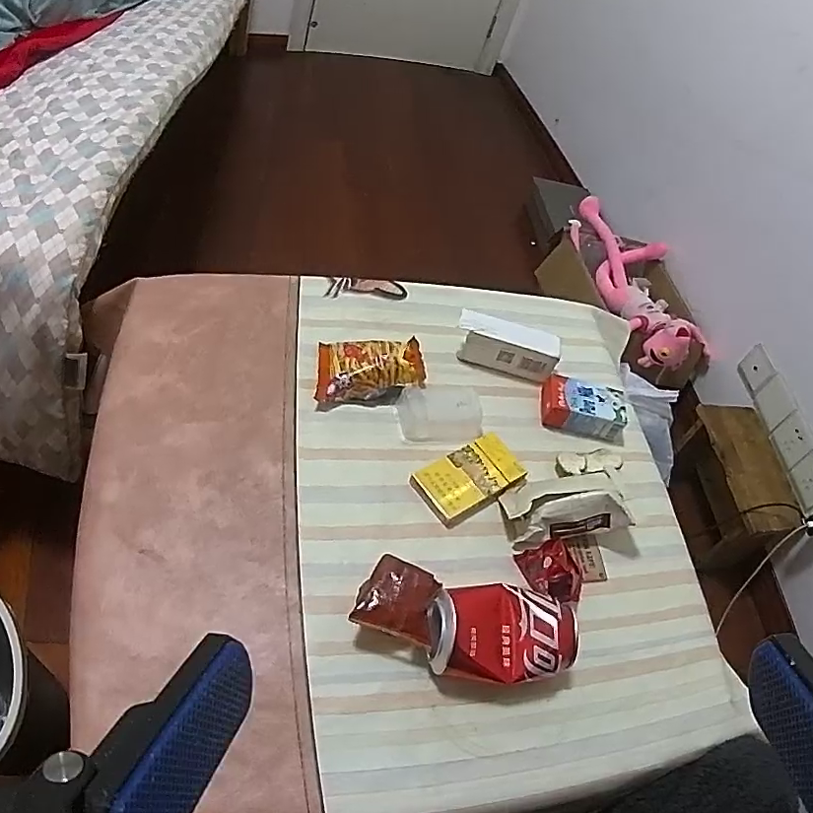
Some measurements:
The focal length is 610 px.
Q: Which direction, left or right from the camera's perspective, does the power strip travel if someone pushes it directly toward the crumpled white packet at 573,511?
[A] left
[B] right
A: A
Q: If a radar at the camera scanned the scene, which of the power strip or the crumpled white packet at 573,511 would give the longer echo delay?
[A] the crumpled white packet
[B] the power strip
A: B
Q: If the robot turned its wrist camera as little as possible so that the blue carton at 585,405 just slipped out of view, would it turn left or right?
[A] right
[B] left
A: B
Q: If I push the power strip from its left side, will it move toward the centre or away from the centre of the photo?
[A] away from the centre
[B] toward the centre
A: A
